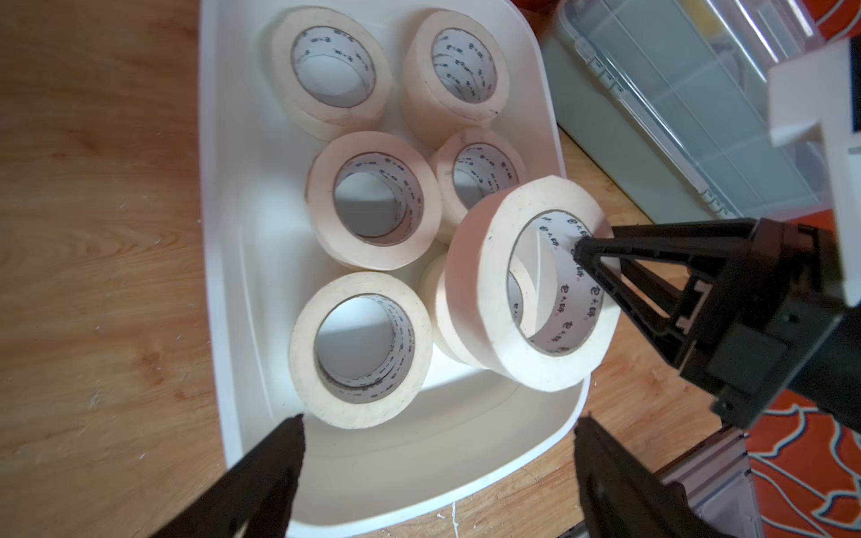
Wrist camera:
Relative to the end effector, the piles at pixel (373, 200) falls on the left.
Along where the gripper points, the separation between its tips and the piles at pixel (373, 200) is 26.5 centimetres.
